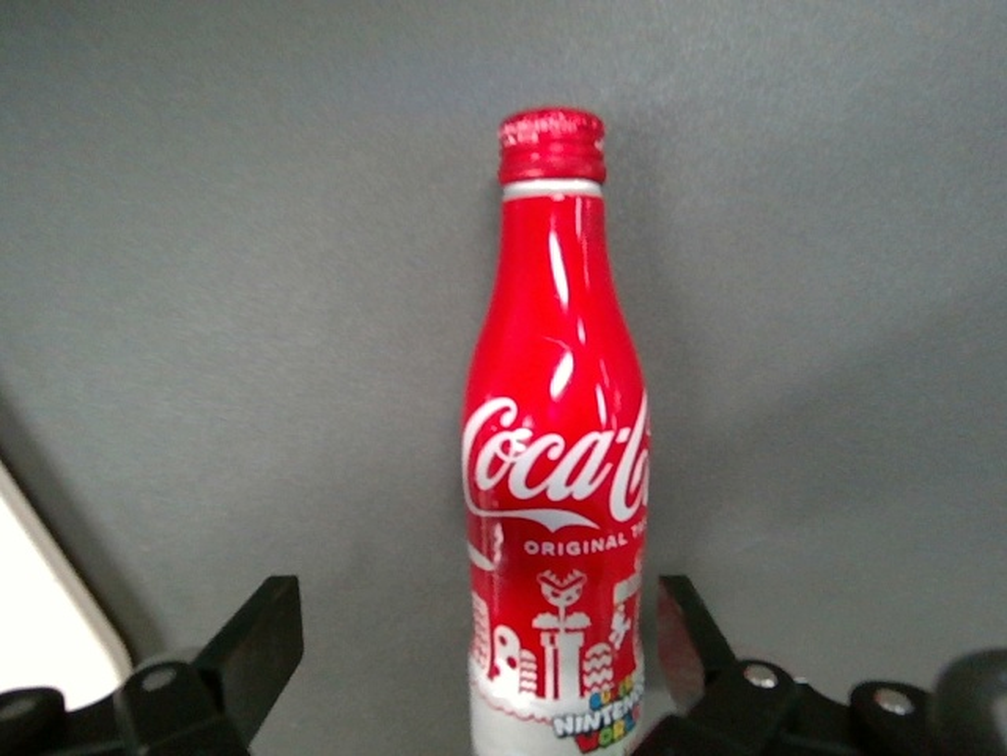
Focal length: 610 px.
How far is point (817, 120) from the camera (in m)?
0.17
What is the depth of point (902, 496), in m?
0.19
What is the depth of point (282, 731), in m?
0.22
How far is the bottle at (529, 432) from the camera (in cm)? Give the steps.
Actual span ~ 4.6 cm
Endpoints: (461, 432), (649, 432)
Span in the image = 649 - 461 = 188 px
Distance from the camera = focal length * actual span / span in the image = 610 * 4.6 / 188 = 14.9 cm
